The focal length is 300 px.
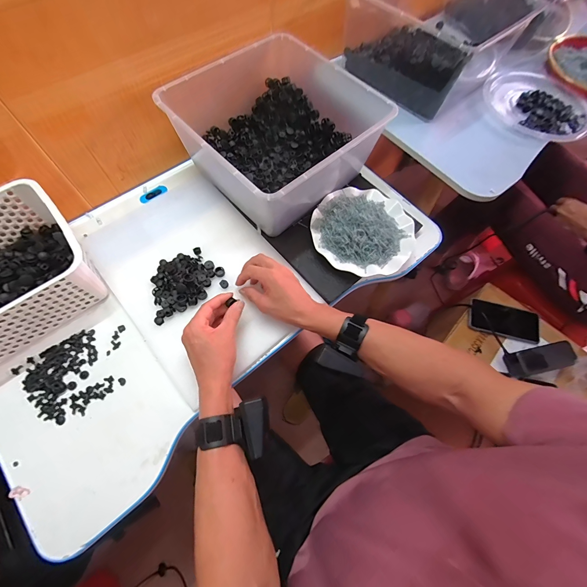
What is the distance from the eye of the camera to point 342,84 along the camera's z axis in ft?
1.815

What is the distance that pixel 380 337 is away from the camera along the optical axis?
0.425 meters

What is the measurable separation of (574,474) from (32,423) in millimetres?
625

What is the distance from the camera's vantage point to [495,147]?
62.1cm

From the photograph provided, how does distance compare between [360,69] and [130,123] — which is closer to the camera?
[130,123]

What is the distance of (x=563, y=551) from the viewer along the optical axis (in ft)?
0.649

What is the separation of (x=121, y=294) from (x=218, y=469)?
0.328m

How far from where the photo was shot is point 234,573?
0.949 feet

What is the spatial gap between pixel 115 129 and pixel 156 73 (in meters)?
0.116

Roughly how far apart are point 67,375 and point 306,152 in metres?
0.586

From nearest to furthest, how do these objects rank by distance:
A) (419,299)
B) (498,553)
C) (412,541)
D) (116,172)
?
1. (498,553)
2. (412,541)
3. (116,172)
4. (419,299)

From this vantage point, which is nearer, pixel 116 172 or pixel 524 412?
pixel 524 412

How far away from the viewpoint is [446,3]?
0.826 meters

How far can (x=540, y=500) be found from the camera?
0.774 ft

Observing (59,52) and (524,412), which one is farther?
(59,52)

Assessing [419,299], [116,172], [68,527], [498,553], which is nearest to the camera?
[498,553]

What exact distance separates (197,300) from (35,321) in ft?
0.758

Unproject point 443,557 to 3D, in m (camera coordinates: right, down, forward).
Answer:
(0.121, 0.213, 0.242)

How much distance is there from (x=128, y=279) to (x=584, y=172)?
103.7 centimetres

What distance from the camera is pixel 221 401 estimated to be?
38.6 centimetres

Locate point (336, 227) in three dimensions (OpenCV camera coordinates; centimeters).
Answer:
(7.5, -11.4, 52.0)

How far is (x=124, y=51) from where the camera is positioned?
1.468 ft

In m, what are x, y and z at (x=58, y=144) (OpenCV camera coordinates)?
(-0.373, -0.236, 0.475)
